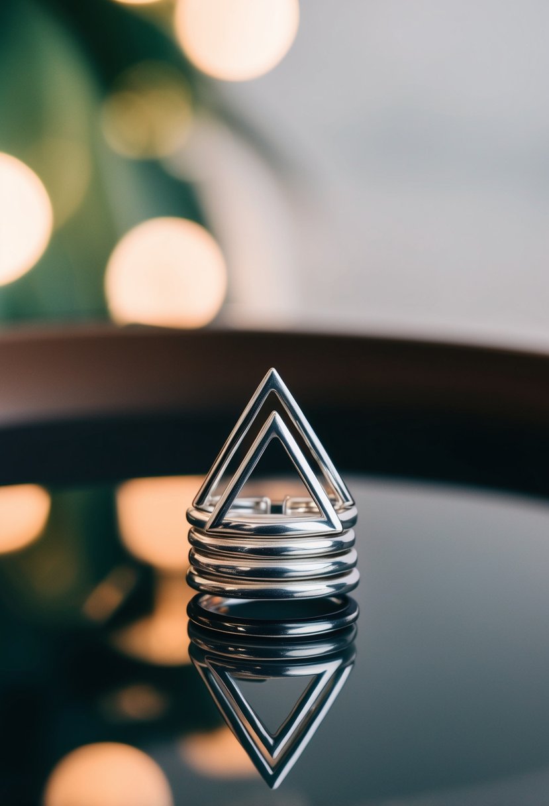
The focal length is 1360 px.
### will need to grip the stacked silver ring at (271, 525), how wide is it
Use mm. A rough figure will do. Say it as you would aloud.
Twenty-one millimetres.

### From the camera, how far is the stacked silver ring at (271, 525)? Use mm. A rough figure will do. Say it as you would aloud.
One hundred sixty-six millimetres.

